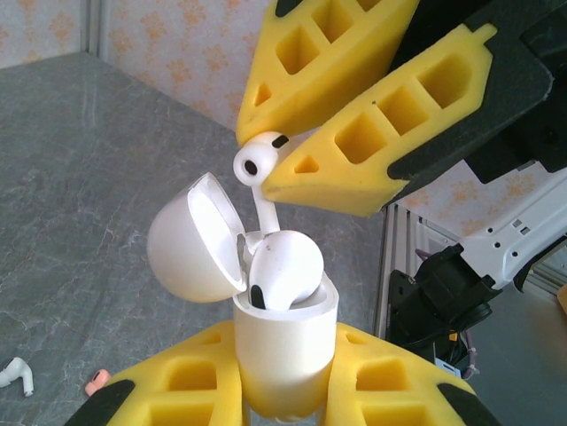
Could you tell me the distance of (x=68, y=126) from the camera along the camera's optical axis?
53.1cm

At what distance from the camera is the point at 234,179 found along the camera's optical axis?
59.5 cm

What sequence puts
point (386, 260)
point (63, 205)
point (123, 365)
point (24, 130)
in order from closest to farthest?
point (123, 365) < point (63, 205) < point (24, 130) < point (386, 260)

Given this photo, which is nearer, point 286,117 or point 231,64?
point 286,117

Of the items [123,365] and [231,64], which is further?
[231,64]

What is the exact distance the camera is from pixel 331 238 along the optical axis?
23.01 inches

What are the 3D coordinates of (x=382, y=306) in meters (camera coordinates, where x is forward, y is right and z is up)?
(0.513, 0.152, -0.137)

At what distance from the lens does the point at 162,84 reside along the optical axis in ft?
2.500

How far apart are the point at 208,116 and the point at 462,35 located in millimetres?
742

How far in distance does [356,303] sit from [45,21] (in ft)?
2.405

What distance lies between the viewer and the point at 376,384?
70 mm

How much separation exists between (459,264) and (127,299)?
1.226 ft

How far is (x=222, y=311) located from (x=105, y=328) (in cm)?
12.4

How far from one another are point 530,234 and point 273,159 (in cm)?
37.0

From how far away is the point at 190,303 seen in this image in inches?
15.68

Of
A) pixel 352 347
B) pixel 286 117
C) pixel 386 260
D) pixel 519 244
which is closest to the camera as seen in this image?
pixel 352 347

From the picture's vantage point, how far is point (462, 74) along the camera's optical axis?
0.081 meters

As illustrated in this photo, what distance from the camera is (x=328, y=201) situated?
100 mm

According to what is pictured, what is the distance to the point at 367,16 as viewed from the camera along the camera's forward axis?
0.089m

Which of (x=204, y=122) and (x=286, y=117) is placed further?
(x=204, y=122)

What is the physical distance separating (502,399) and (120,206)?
0.586 metres

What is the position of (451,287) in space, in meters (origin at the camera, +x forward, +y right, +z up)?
(0.401, 0.199, -0.085)

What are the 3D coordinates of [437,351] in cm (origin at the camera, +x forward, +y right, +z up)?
(49.9, 22.8, -19.9)
